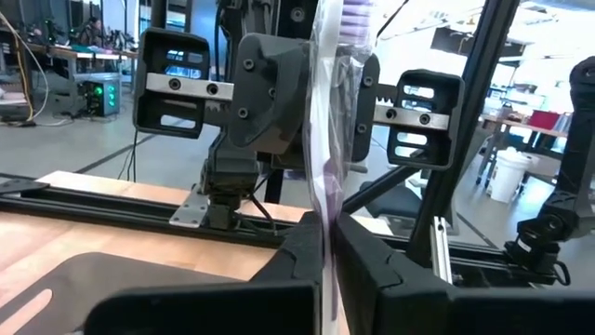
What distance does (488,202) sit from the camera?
3.695m

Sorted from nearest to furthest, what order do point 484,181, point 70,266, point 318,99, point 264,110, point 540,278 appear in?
1. point 318,99
2. point 264,110
3. point 70,266
4. point 540,278
5. point 484,181

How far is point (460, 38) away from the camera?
4219 mm

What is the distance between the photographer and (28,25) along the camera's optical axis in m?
3.540

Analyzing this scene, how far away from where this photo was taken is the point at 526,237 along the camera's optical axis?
0.576 m

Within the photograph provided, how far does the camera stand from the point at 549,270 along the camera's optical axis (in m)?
0.561

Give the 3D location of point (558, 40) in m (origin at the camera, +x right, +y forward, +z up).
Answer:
(3.535, 4.079, 1.777)

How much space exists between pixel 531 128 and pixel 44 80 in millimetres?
6138

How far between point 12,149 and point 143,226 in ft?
10.643

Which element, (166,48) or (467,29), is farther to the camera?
(467,29)

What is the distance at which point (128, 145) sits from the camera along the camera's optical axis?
3.375m

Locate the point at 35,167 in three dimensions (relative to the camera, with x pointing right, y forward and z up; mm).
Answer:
(-2184, 2461, 21)

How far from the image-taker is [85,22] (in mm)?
4231

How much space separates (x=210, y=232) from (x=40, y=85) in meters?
4.725

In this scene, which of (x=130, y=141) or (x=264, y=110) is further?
(x=130, y=141)

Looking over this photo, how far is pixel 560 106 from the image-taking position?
13.470ft

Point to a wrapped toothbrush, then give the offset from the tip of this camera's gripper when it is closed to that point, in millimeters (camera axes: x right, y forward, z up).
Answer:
[325,140], offset (-1, -8, 29)

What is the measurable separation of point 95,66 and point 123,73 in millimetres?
466
